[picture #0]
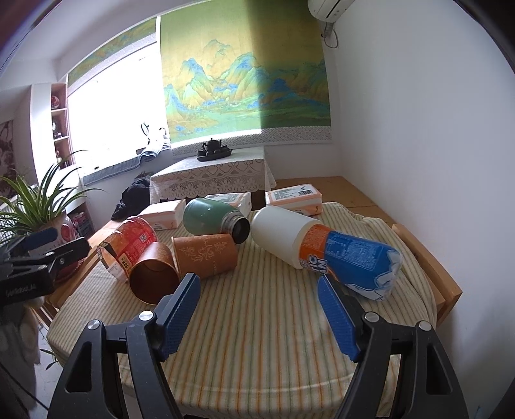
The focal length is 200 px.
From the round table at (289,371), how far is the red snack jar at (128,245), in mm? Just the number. 283
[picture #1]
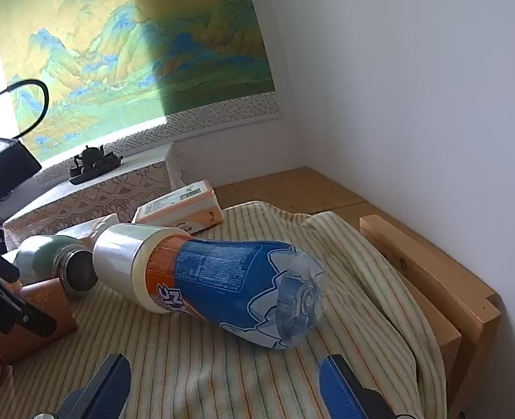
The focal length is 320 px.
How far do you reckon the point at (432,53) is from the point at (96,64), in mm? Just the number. 1548
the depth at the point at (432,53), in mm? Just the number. 651
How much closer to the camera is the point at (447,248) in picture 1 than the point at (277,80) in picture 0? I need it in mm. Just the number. 538
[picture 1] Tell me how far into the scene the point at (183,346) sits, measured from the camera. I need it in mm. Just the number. 214
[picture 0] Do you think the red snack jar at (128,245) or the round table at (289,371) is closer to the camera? round table
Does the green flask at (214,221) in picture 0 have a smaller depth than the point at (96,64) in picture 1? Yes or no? yes
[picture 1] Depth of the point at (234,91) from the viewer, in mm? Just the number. 1654
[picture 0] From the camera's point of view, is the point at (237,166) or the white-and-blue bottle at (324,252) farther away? point at (237,166)
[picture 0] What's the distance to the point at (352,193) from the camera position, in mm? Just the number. 1331
